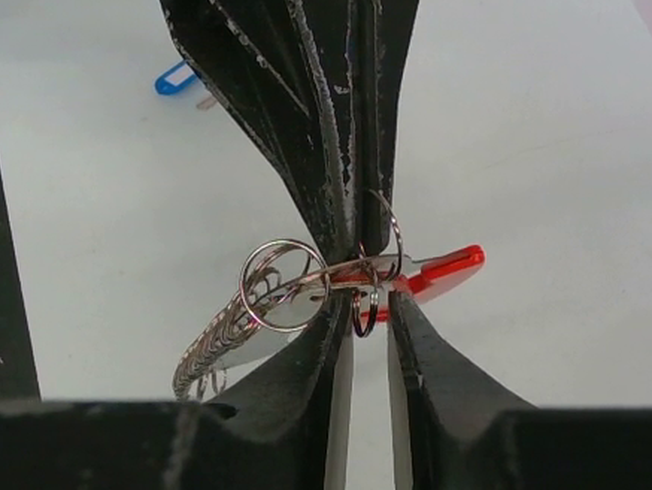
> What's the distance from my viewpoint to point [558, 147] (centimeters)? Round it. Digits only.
55
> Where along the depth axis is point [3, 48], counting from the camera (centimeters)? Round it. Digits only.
43
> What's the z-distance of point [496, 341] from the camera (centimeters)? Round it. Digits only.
45
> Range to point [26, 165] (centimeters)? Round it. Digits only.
40
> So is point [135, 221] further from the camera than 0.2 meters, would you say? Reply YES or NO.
YES
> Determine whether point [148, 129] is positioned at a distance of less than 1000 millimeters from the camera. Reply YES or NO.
YES
